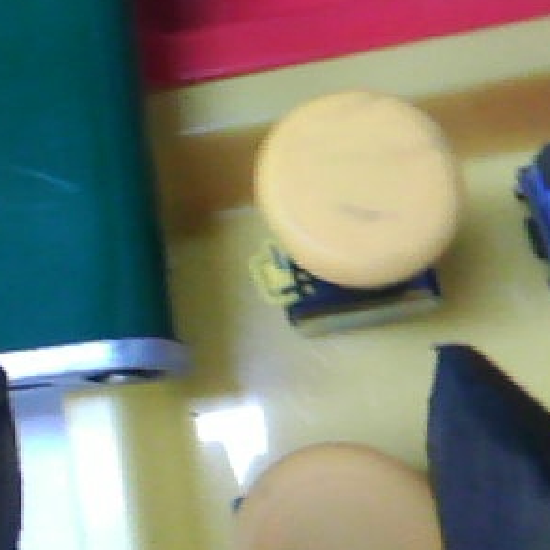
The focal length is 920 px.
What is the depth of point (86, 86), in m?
0.19
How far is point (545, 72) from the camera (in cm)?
22.6
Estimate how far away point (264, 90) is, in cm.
22.9
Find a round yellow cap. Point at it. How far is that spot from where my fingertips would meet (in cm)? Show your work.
Where the fingertips would meet: pixel (236, 427), depth ~ 11.7 cm
Round yellow cap: pixel (358, 173), depth ~ 17.0 cm
Forward = object depth - fingertip depth = 17.0 - 11.7 = 5.3 cm
Right of the fingertips ~ 2.4 cm
Down from the fingertips ~ -3.2 cm
Distance = sqrt(forward**2 + right**2 + down**2) = sqrt(5.3**2 + 2.4**2 + (-3.2)**2) = 6.6 cm
